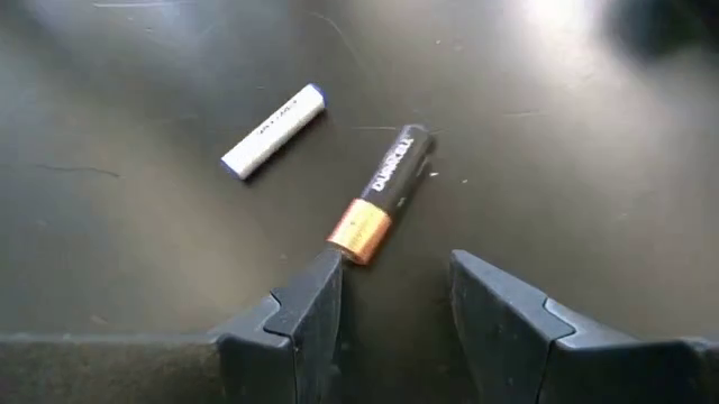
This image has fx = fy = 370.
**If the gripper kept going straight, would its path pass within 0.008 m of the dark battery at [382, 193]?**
No

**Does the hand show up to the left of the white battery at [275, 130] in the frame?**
No

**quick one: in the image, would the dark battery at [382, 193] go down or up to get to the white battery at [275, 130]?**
Up

